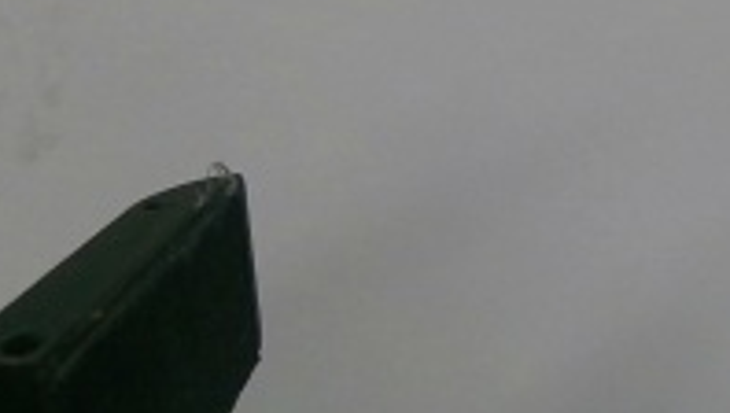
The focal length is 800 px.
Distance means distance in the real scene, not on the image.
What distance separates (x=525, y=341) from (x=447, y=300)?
2.2 cm

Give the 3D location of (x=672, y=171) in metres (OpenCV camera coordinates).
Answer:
(0.082, -0.009, 0.202)

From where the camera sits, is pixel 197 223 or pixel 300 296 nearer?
pixel 197 223

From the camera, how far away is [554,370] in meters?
0.176

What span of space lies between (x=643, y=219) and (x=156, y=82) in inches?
6.26

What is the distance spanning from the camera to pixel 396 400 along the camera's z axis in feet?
0.594

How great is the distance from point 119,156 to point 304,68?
59 millimetres

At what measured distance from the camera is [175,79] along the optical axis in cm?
26.7

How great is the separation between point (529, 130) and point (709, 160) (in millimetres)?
51

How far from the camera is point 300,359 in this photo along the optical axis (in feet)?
0.633

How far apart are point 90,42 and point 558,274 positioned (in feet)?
0.604

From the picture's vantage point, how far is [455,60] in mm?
247

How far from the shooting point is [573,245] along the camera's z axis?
195 mm

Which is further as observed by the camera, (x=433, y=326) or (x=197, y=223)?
(x=433, y=326)

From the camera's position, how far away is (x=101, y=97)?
0.269 meters

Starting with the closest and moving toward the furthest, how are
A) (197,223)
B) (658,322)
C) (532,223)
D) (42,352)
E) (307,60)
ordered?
(42,352) < (197,223) < (658,322) < (532,223) < (307,60)

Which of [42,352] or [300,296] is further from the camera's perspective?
[300,296]

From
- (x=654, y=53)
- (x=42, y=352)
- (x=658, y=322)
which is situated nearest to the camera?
(x=42, y=352)

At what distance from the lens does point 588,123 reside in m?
0.219

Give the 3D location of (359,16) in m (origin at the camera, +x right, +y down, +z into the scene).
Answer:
(-0.001, -0.064, 0.271)

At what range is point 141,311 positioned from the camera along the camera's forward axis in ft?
0.254

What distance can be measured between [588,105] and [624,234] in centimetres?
4.7

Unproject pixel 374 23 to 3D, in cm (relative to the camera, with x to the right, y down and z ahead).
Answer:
(0.4, -6.1, 26.7)
